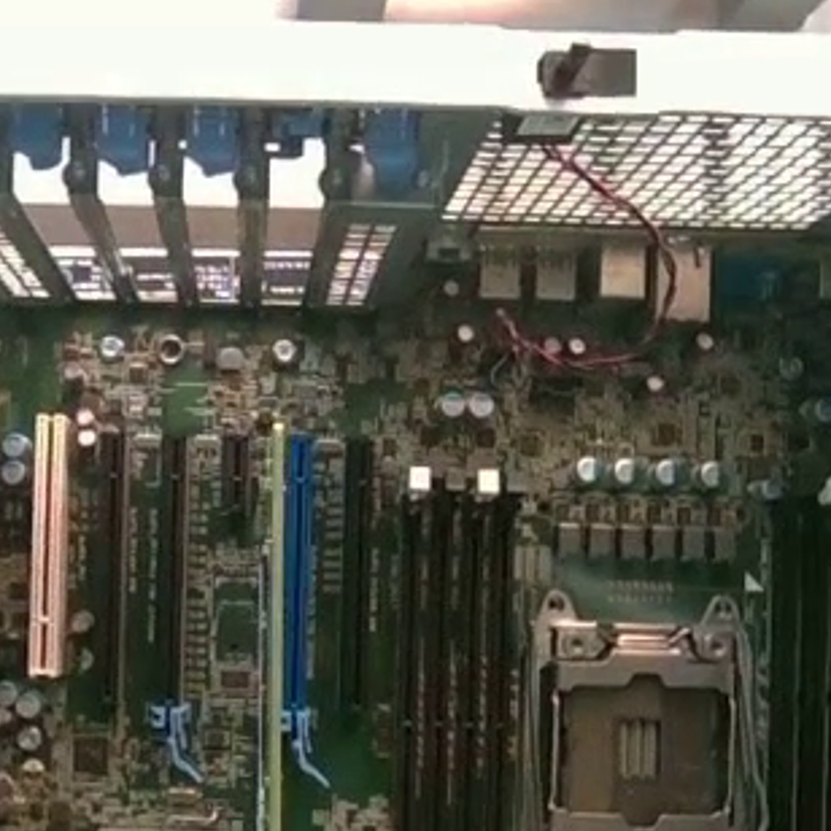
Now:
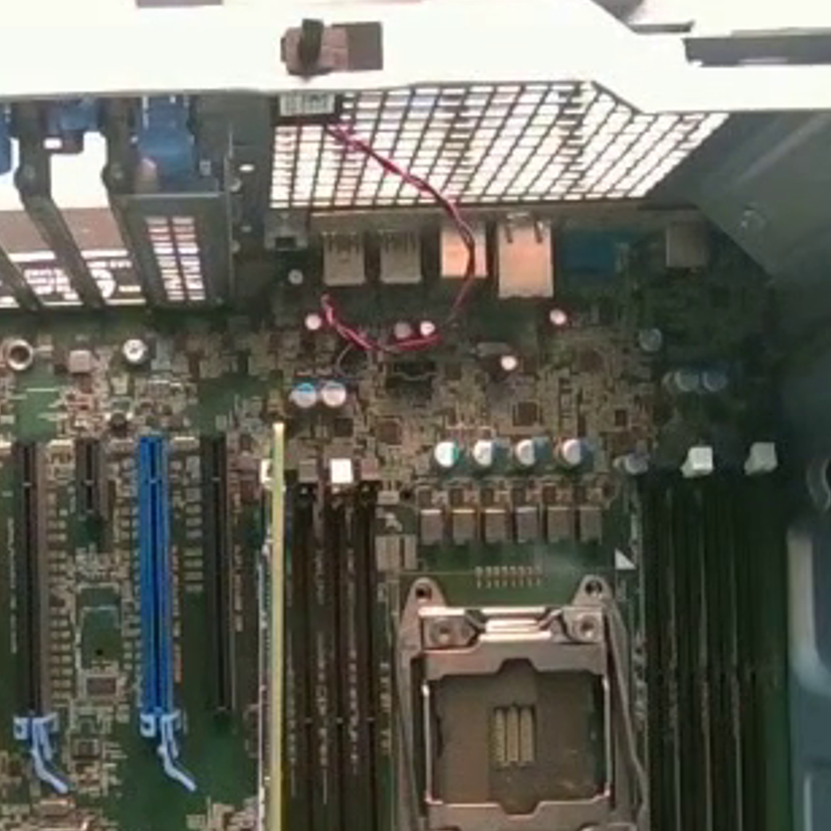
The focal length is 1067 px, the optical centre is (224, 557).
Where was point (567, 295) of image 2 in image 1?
[720, 321]
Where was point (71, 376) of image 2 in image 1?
[220, 372]
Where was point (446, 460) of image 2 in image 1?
[588, 475]
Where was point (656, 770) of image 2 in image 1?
[775, 790]
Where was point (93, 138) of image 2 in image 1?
[312, 144]
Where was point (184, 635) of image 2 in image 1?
[319, 633]
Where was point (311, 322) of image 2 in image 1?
[463, 333]
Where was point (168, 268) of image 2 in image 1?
[343, 272]
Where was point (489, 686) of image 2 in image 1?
[617, 699]
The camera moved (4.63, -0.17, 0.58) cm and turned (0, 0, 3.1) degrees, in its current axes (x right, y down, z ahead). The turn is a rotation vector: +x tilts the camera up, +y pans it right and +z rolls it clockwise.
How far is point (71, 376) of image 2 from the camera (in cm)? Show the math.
In image 1: (220, 372)
Lens distortion: small
With the camera's turn undone = (220, 372) rotated by (0, 0, -3.1) degrees = (210, 372)
Disparity in x = 210 − 71 = 139 px
Pixels from centre = 210 − 224 = -14 px
Depth = (focal length × move right − pixels from centre × move ahead) ÷ disparity = (1067 × 4.63 − (-14) × 0.58) ÷ 139 = (4940.21 − (-8.12)) ÷ 139 = 4948.33 ÷ 139 = 35.6 cm
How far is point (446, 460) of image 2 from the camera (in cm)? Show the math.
In image 1: (588, 475)
Lens distortion: small
With the camera's turn undone = (588, 475) rotated by (0, 0, -3.1) degrees = (583, 455)
Disparity in x = 583 − 446 = 137 px
Pixels from centre = 583 − 224 = 359 px
Depth = (focal length × move right − pixels from centre × move ahead) ÷ disparity = (1067 × 4.63 − 359 × 0.58) ÷ 137 = (4940.21 − 208.22) ÷ 137 = 4731.99 ÷ 137 = 34.5 cm
